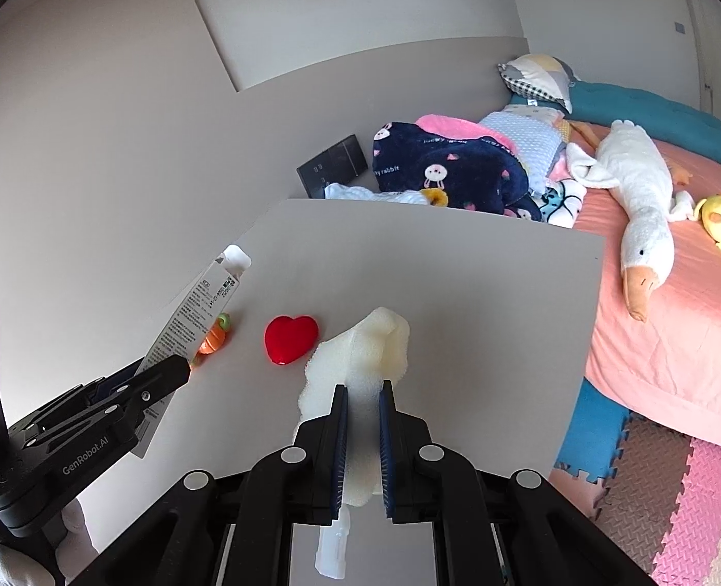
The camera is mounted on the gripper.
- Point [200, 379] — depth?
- about 0.277 meters
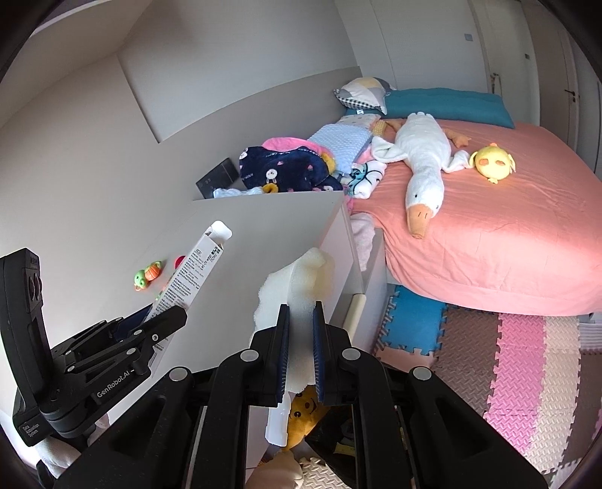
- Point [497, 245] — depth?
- about 0.562 meters
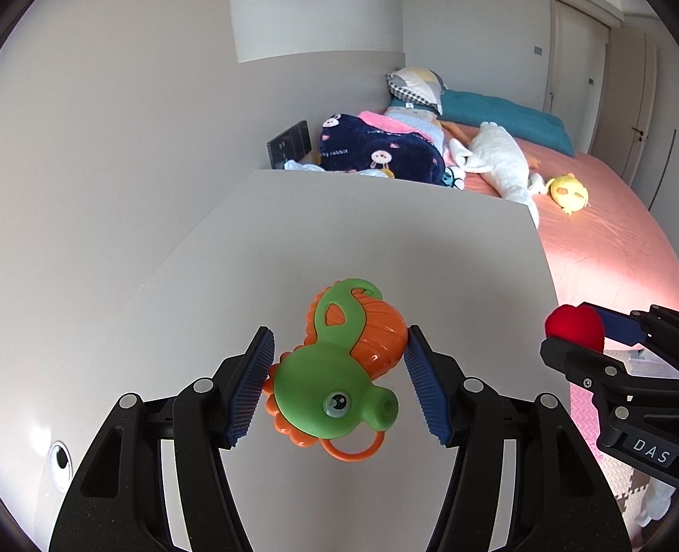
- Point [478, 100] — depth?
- about 1.398 meters
